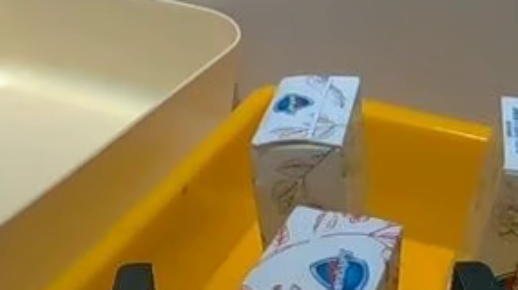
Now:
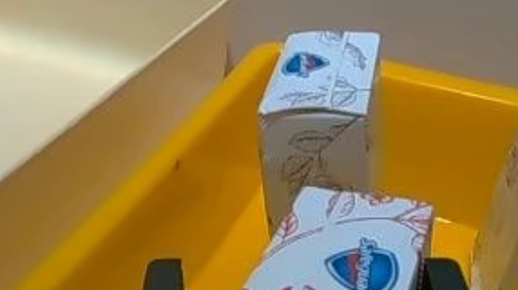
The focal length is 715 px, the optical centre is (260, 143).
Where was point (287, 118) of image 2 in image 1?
[275, 149]
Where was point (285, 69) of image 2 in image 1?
[276, 108]
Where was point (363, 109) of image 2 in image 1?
[339, 141]
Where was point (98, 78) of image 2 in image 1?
[117, 116]
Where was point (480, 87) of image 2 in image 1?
[455, 124]
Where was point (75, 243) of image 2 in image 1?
[97, 253]
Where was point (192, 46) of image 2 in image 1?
[201, 87]
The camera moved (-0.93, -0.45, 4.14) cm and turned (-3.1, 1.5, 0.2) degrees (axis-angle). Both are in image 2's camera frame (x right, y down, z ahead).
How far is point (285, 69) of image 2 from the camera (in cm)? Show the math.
Match in image 1: (276, 108)
Lens distortion: small
With the camera's turn undone = (276, 108) rotated by (3.1, -1.5, -0.2) degrees = (257, 69)
Disparity in x = 257 - 285 = -28 px
Pixels from centre = 257 - 260 = -3 px
Depth = (focal length * move right - pixels from centre * move ahead) / disparity = (715 * (-0.93) - (-3) * 4.14) / (-28) = (-664.95 - (-12.42)) / (-28) = -652.53 / (-28) = 23.3 cm
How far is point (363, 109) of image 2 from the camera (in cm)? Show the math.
Match in image 1: (339, 141)
Lens distortion: small
With the camera's turn undone = (339, 141) rotated by (3.1, -1.5, -0.2) degrees = (320, 102)
Disparity in x = 320 - 363 = -43 px
Pixels from centre = 320 - 260 = 60 px
Depth = (focal length * move right - pixels from centre * move ahead) / disparity = (715 * (-0.93) - 60 * 4.14) / (-43) = (-664.95 - 248.4) / (-43) = -913.35 / (-43) = 21.2 cm
